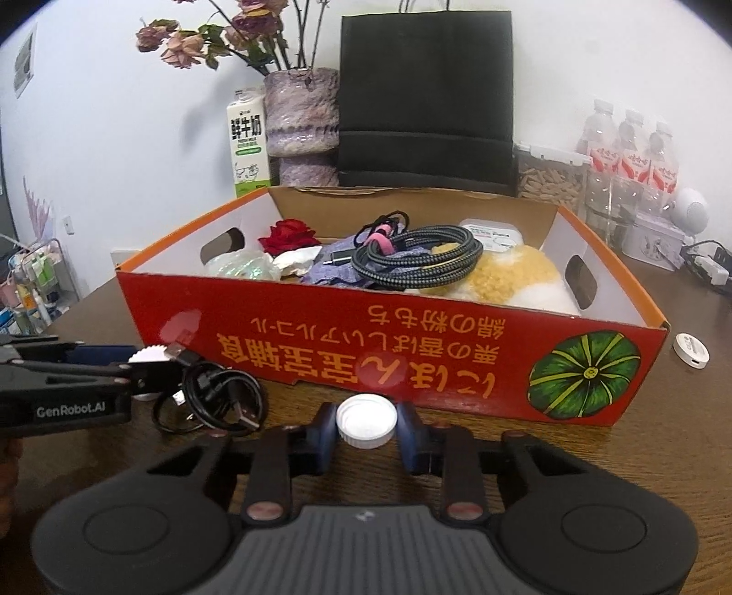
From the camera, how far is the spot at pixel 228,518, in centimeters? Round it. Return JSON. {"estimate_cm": 5}
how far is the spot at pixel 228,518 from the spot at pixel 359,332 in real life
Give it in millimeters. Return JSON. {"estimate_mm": 110}
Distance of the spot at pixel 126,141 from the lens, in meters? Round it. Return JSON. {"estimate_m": 0.70}
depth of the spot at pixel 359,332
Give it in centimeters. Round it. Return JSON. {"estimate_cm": 15}
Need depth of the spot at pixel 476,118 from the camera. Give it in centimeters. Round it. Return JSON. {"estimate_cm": 37}
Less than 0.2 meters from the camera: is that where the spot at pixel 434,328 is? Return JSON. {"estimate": true}
